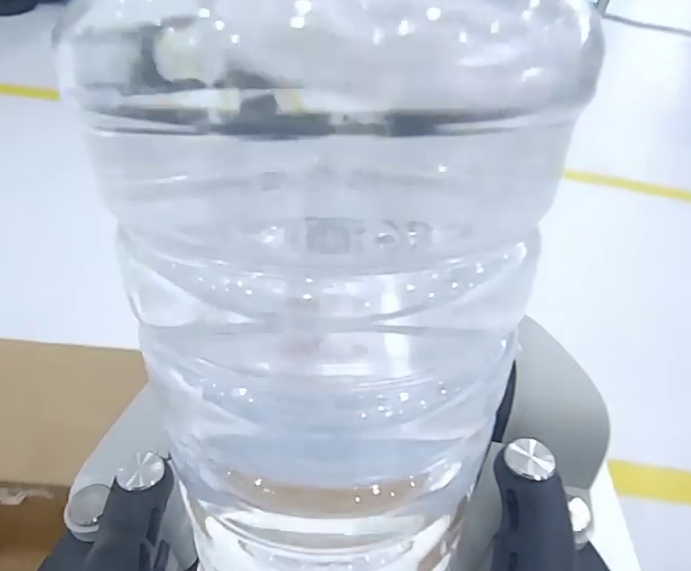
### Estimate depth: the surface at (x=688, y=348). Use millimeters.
1614

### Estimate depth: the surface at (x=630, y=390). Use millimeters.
1468

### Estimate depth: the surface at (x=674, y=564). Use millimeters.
1118

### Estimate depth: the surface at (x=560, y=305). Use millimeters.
1687

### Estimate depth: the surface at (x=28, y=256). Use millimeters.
1499

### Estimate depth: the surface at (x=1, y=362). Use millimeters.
394

